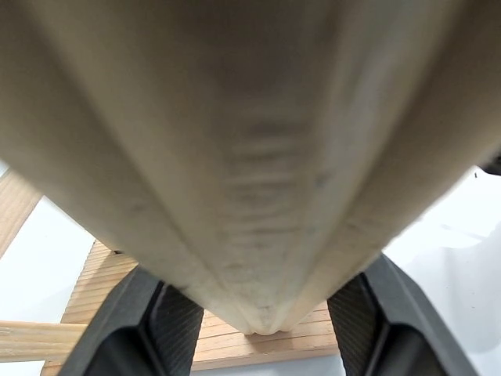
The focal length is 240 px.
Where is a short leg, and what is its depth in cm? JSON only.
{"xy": [250, 157], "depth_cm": 3.7}
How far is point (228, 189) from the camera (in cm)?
4.0
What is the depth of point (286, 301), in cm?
6.9
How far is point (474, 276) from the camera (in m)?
0.182
